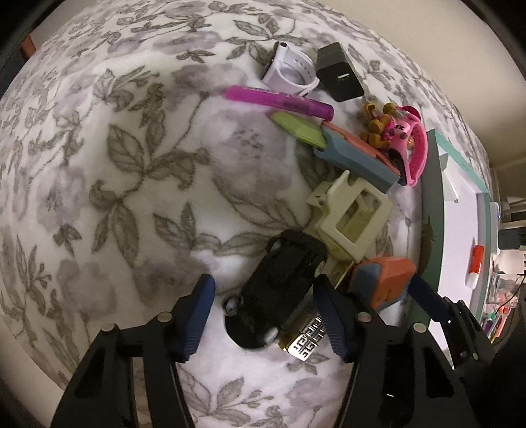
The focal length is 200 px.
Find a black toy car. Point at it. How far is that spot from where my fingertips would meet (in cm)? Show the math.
Where the fingertips would meet: pixel (261, 279), depth ≈ 13.1 cm
Black toy car: pixel (260, 312), depth ≈ 10.3 cm
Forward = object depth − fingertip depth = 10.3 − 13.1 = -2.8 cm
Right of the fingertips ≈ -0.1 cm
Down from the fingertips ≈ 1.2 cm
Straight-line distance = √(forward² + right² + down²) = √((-2.8)² + (-0.1)² + 1.2²) = 3.0 cm
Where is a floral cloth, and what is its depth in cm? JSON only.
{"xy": [137, 181], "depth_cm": 11.7}
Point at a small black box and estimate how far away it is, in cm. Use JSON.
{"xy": [335, 70], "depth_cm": 12.1}
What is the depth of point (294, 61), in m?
0.142
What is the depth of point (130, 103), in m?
0.118
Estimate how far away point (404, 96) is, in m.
0.181
